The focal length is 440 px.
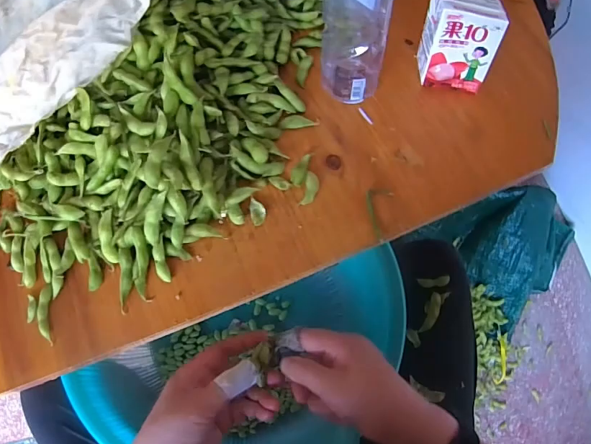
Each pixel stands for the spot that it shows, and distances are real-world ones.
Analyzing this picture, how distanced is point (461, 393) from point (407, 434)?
8.12 inches

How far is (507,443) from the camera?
1.03 meters

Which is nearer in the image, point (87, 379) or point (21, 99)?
point (21, 99)

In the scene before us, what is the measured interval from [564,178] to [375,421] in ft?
4.10

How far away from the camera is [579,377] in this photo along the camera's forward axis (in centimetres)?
112.0

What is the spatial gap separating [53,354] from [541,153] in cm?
51.2

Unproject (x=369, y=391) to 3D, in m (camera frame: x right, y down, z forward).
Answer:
(0.058, 0.125, 0.312)

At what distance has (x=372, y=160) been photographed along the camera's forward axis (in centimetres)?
40.1

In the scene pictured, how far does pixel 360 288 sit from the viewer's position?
0.57 m

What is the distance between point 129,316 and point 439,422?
0.26 meters

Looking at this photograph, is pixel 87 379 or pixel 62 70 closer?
pixel 62 70

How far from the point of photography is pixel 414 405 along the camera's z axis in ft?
0.99

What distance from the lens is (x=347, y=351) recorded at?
33.7 cm

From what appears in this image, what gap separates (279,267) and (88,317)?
0.552 ft

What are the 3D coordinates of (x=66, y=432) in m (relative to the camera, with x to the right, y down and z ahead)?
(-0.274, 0.252, 0.438)

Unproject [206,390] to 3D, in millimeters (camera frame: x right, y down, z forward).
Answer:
(-72, 137, 338)

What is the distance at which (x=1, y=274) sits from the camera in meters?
0.35

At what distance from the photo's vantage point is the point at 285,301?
2.105 feet

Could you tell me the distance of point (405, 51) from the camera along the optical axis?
1.491ft

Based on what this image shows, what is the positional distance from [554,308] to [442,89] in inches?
42.29
